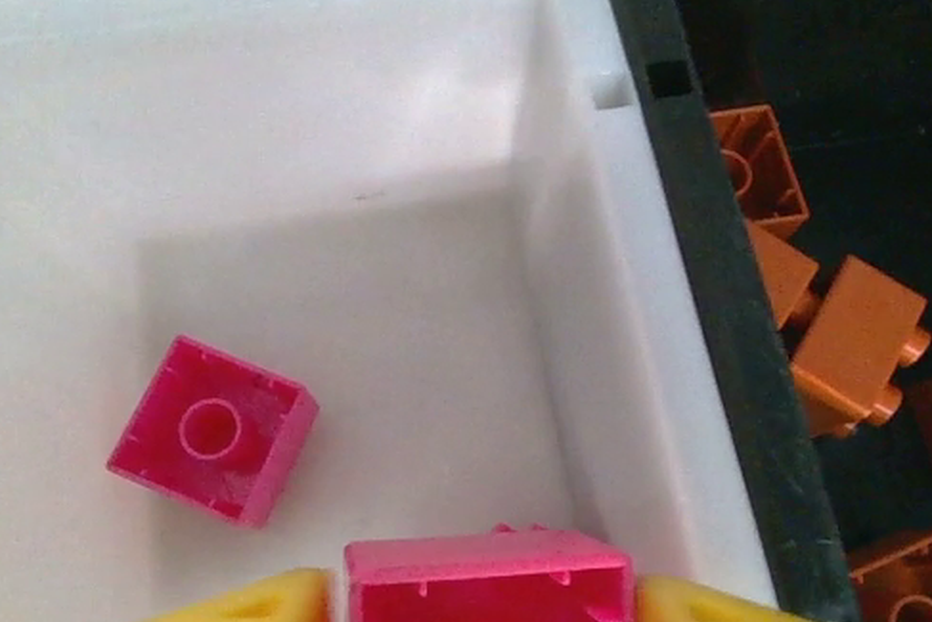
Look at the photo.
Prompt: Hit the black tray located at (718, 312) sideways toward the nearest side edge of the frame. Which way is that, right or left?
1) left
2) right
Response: 2

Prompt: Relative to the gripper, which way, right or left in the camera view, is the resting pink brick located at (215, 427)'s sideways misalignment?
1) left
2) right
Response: 1

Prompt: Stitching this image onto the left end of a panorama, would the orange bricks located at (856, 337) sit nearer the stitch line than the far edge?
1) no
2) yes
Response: 2

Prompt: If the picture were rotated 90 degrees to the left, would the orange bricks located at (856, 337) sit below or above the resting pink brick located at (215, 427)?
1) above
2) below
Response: 1

